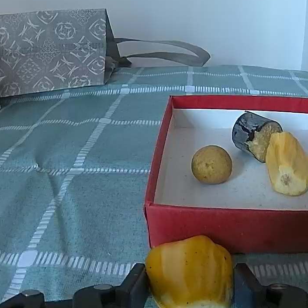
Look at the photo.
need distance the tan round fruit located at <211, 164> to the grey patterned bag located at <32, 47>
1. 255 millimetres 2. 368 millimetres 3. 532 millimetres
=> 2
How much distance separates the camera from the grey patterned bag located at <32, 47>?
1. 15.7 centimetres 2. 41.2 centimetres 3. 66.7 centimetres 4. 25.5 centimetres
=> 2
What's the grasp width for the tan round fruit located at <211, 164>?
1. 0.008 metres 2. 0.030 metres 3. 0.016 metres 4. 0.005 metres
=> 2
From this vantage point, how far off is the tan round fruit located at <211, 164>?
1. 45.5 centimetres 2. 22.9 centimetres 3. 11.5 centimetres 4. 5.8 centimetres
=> 2
